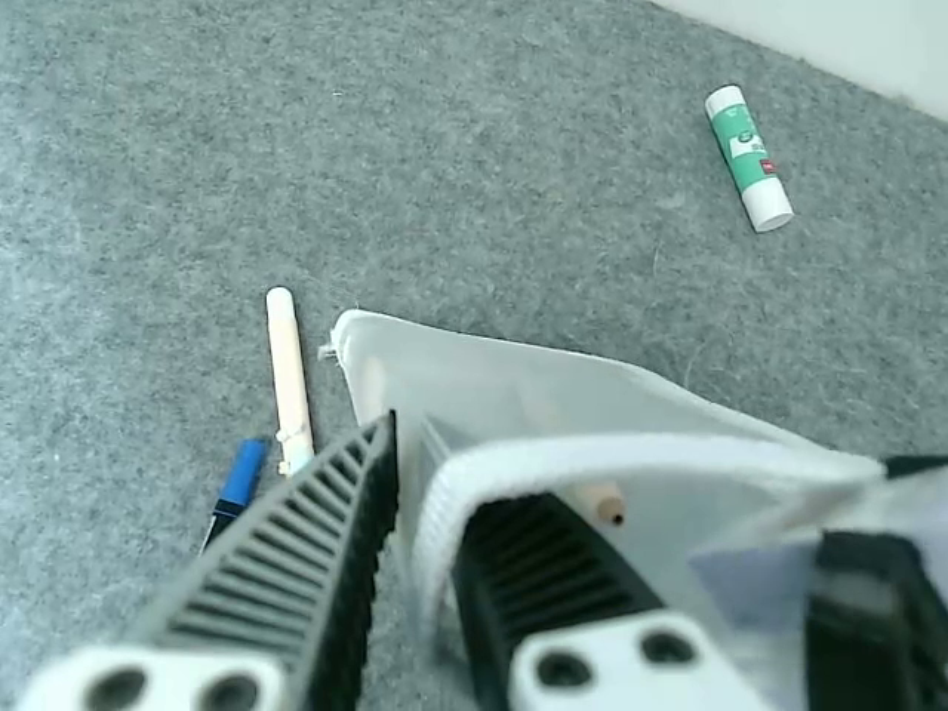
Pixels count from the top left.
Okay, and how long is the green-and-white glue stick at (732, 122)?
About 9.9 centimeters
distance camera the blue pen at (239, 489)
About 29.6 centimeters
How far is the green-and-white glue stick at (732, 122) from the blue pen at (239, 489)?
About 35.8 centimeters
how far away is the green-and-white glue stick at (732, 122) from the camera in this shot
About 42.0 centimeters
